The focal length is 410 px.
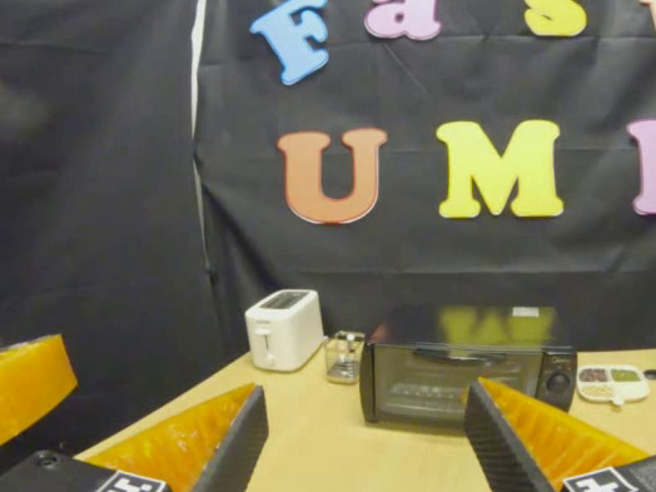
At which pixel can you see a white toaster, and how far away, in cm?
(284, 329), 86.5 cm

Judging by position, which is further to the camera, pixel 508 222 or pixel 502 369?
pixel 508 222

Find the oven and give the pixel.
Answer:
(465,383)

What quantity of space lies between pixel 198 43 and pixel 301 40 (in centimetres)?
36.0

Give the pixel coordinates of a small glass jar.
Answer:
(343, 357)

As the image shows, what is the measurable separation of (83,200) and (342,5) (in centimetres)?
106.0

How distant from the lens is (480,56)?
102.3 centimetres

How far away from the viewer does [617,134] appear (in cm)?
90.2

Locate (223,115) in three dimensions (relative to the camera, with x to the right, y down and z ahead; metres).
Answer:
(-0.331, -0.454, 1.166)

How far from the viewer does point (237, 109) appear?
1166mm

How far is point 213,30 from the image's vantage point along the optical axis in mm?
1126

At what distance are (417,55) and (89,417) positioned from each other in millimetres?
1633

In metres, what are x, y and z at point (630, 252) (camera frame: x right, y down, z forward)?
(0.851, 0.028, 0.906)

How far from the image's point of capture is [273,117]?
117.8cm

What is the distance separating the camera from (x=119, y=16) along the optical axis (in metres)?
0.949

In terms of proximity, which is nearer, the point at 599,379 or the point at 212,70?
the point at 599,379

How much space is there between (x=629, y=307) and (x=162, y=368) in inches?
56.73

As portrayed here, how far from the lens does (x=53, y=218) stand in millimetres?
981

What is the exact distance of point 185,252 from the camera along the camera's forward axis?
3.898 ft

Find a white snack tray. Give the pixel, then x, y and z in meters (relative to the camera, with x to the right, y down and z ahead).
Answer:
[612, 383], at (0.565, 0.324, 0.617)

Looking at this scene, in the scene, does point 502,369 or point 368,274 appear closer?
point 502,369
